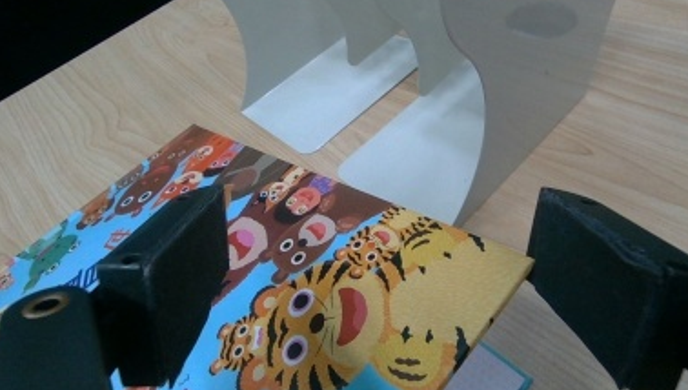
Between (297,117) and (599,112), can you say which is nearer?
(599,112)

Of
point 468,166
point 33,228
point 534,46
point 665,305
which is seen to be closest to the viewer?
point 665,305

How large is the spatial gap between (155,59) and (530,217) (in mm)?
388

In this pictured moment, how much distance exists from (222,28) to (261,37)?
0.501 feet

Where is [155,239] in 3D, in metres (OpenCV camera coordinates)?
(-0.035, 0.008, 0.073)

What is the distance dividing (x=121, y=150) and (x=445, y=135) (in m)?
0.254

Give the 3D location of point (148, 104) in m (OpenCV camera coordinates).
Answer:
(-0.176, -0.081, 0.352)

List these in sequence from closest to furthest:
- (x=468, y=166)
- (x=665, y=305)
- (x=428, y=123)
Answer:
1. (x=665, y=305)
2. (x=468, y=166)
3. (x=428, y=123)

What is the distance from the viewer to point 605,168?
0.204 metres

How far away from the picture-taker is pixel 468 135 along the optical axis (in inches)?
9.42

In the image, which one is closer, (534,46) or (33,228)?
(534,46)

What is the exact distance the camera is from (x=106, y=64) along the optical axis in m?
0.428

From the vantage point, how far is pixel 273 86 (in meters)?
0.316

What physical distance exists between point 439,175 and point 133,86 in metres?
0.317

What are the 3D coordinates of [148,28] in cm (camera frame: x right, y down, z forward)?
(-23.4, -20.0, 46.5)

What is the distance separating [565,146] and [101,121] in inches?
14.59

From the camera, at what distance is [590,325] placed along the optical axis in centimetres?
7.8

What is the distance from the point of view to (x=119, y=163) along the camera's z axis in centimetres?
30.6

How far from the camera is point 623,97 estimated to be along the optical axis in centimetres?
23.1

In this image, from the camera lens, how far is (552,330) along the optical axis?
0.163 meters

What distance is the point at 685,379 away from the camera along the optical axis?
0.438 ft

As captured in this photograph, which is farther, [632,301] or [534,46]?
[534,46]

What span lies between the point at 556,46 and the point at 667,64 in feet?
0.408
